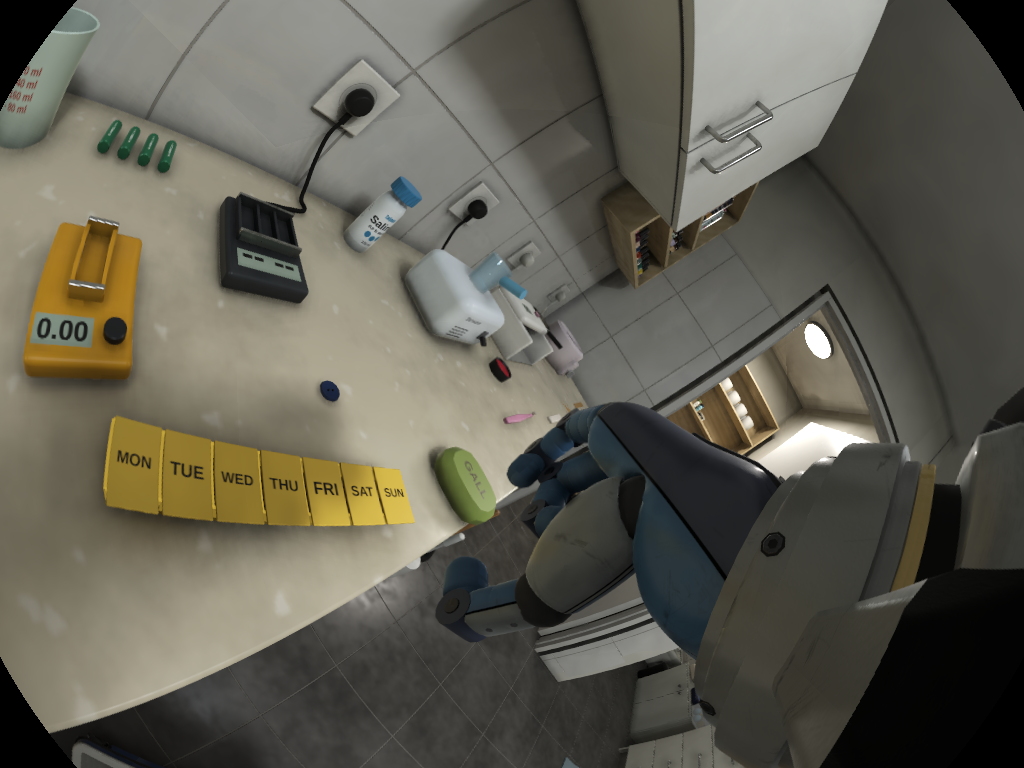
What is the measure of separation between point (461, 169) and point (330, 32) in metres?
0.34

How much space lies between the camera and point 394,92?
1.058ft

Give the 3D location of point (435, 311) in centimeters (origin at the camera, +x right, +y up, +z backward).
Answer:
(-11.0, 10.5, -48.9)

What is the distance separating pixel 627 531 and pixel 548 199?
80.1cm

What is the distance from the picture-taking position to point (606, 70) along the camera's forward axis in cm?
38.8

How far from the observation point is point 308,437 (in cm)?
22.7

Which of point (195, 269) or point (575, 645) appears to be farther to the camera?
point (575, 645)

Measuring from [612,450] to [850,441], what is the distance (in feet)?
6.77

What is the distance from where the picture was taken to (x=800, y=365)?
230.5cm

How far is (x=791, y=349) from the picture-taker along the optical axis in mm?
2346

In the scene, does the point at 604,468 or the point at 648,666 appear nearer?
the point at 604,468

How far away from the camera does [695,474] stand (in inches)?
2.51

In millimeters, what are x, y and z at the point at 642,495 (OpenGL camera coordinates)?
(30, -25, -73)

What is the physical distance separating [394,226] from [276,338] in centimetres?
41.6

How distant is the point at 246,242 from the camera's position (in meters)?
0.23

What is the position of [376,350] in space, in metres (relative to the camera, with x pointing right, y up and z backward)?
(-0.150, 0.037, -0.366)

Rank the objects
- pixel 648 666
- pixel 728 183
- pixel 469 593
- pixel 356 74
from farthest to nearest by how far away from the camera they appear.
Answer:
pixel 648 666 → pixel 728 183 → pixel 356 74 → pixel 469 593

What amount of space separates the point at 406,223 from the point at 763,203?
1489 mm

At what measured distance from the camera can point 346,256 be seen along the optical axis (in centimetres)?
41.1

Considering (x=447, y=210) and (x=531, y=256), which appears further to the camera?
(x=531, y=256)

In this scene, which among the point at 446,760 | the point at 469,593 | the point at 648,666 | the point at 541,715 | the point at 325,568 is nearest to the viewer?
the point at 469,593

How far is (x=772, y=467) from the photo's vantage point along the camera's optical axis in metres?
1.63

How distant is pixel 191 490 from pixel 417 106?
19.98 inches
